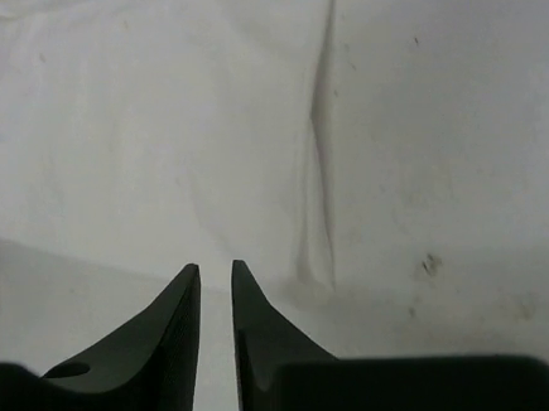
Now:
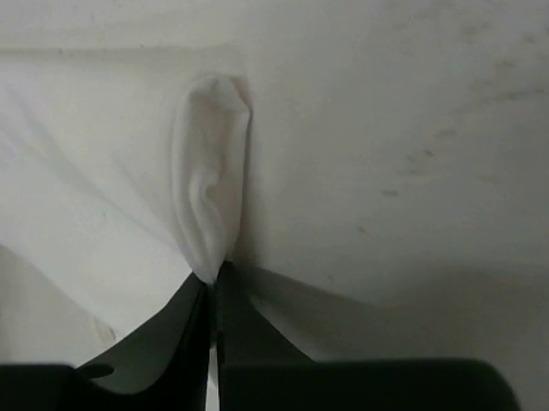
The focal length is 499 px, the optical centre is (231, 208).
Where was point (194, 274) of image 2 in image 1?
on the gripper
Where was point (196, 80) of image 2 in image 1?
hidden
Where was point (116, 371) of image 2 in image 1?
on the gripper
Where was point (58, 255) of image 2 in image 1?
out of view
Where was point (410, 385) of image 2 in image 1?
on the gripper
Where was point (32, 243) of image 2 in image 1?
hidden
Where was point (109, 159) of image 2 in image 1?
hidden
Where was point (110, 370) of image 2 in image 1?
on the gripper
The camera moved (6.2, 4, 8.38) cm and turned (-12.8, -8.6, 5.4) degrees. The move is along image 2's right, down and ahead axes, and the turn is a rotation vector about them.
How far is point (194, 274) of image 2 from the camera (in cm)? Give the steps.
In image 1: it moves with the camera, so can't triangulate
Depth by eye ≈ 13.4 cm
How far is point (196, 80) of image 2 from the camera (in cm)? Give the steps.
In image 1: hidden, so can't triangulate
Depth by eye ≈ 13.6 cm
